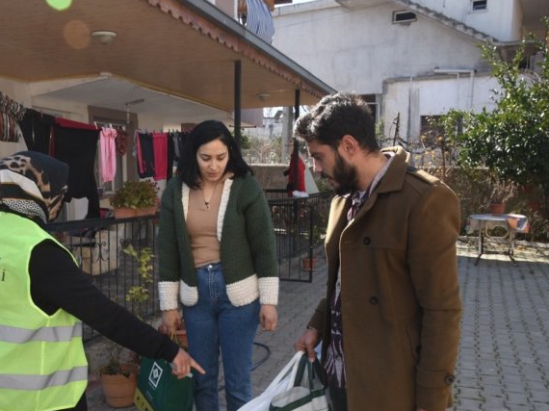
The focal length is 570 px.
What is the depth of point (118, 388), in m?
4.059
